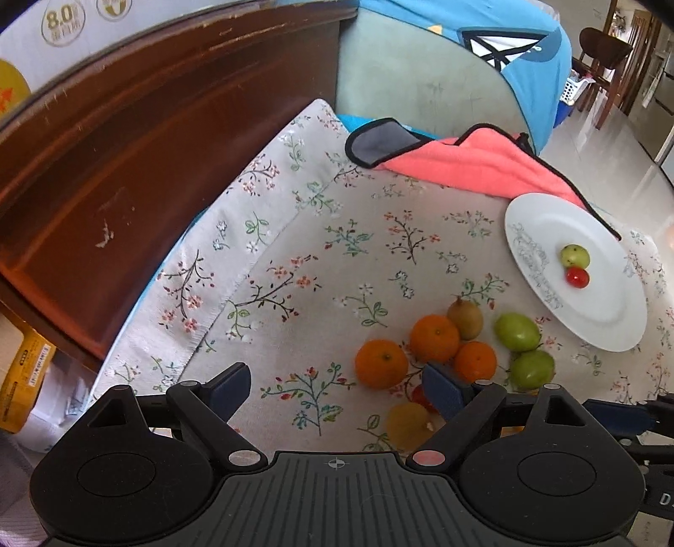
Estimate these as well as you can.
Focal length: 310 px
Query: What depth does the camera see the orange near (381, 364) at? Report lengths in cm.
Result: about 17.9 centimeters
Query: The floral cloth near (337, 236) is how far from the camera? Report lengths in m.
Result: about 0.262 meters
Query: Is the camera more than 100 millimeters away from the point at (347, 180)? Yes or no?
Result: yes
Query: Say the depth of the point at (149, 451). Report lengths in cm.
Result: about 5.5 centimeters
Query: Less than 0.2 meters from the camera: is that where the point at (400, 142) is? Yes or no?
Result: no
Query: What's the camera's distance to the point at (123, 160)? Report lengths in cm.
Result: about 14.3 centimeters
